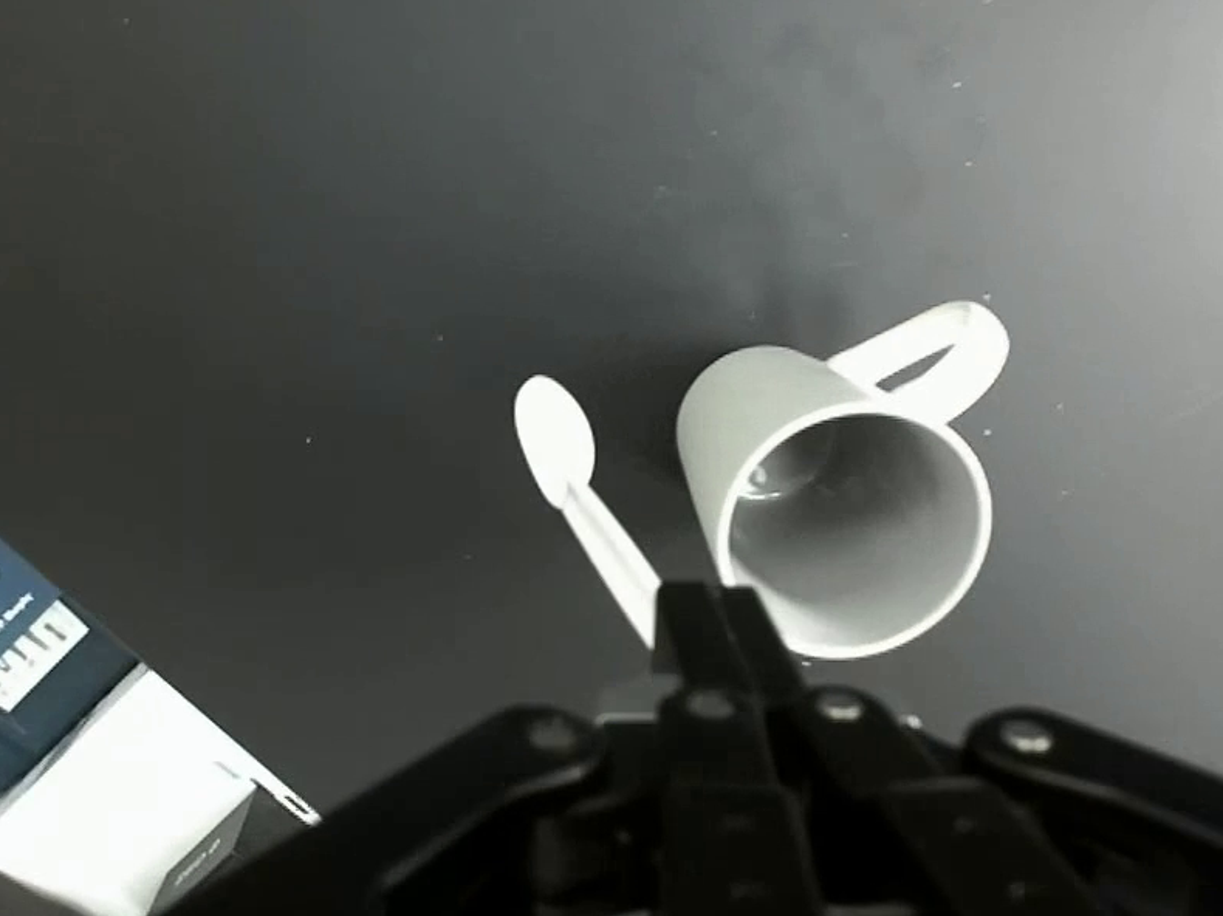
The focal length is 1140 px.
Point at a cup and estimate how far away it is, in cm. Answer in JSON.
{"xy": [832, 469], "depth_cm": 46.2}
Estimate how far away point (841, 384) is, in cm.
36.9
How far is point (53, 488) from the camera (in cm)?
47.3
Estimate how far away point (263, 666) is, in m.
0.505
